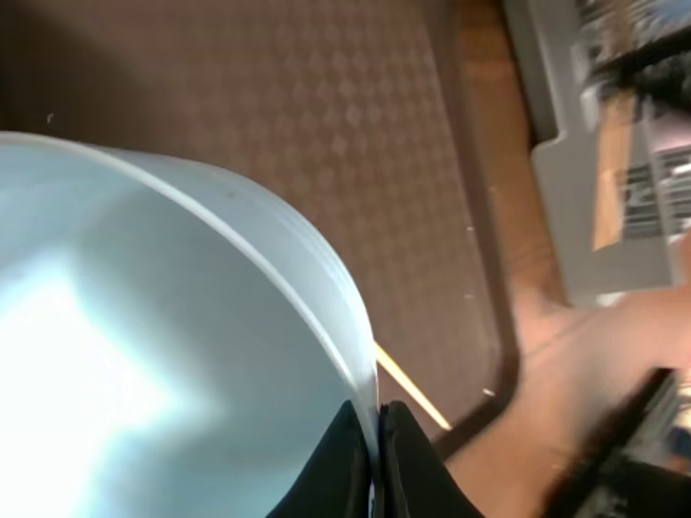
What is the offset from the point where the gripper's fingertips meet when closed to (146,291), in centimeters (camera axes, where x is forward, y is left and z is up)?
(3.2, 5.7, 2.5)

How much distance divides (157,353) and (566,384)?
423mm

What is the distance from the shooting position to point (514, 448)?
1.286 ft

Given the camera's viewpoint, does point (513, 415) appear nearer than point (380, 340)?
No

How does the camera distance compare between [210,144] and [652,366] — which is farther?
[652,366]

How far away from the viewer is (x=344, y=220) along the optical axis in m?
0.301

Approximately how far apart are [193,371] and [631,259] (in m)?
0.393

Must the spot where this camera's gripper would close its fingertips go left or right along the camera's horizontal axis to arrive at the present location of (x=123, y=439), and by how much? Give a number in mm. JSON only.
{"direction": "left", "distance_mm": 64}

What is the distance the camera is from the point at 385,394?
311 mm

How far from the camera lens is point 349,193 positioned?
0.304m

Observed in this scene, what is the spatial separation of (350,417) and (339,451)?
0.039ft

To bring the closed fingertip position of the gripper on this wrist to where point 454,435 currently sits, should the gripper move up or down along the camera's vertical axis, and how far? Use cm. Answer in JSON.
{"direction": "down", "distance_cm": 9.6}

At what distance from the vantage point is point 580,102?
38.3 centimetres

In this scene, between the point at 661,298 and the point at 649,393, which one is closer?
the point at 649,393

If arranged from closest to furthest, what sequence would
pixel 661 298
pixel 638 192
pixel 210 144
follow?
pixel 210 144
pixel 638 192
pixel 661 298

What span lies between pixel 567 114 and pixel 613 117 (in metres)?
0.038

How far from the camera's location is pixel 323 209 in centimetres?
29.2

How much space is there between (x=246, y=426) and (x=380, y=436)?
62 millimetres

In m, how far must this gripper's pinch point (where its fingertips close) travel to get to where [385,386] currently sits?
0.224

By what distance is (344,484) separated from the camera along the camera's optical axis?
6.2cm

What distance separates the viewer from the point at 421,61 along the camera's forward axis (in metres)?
0.350

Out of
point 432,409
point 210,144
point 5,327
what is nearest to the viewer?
point 5,327

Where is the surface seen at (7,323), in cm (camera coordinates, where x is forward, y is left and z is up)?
(11.6, 8.2, -1.6)

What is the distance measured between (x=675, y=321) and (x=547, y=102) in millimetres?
412

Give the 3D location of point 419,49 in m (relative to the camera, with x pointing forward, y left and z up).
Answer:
(0.350, -0.056, 0.158)

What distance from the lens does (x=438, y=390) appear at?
0.341 metres

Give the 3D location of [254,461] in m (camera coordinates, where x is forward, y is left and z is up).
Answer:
(0.129, 0.025, -0.056)
